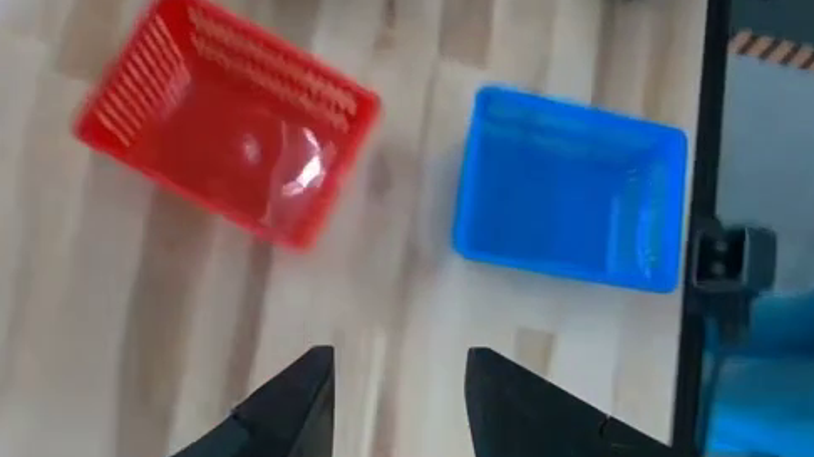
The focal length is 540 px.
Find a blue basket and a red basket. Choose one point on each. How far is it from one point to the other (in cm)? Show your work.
Blue basket: pixel (570, 196), depth ~ 41.9 cm
Red basket: pixel (220, 112), depth ~ 38.3 cm
Difference in the image plane ~ 26.7 cm
Depth difference = 41.9 - 38.3 = 3.6 cm
Straight-line distance = sqrt(difference in the image plane**2 + depth difference**2) = sqrt(26.7**2 + 3.6**2) = 26.9 cm
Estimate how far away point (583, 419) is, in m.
0.074
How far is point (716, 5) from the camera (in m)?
0.462
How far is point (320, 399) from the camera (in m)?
0.083
